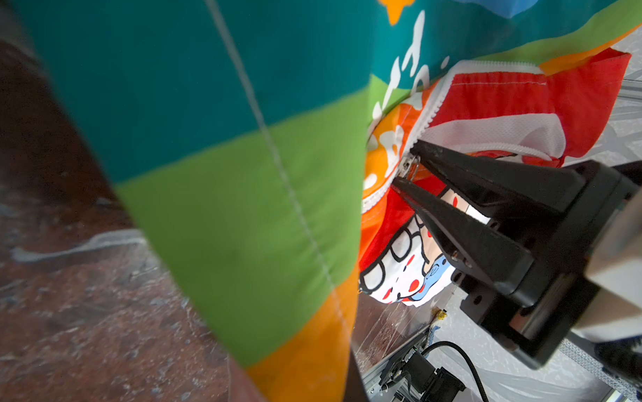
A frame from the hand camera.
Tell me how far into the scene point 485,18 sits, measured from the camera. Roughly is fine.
I'd say 13 centimeters.

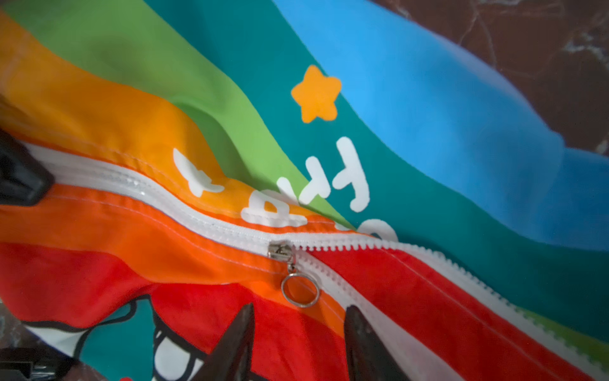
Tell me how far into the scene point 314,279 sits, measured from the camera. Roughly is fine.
I'd say 11 centimeters.

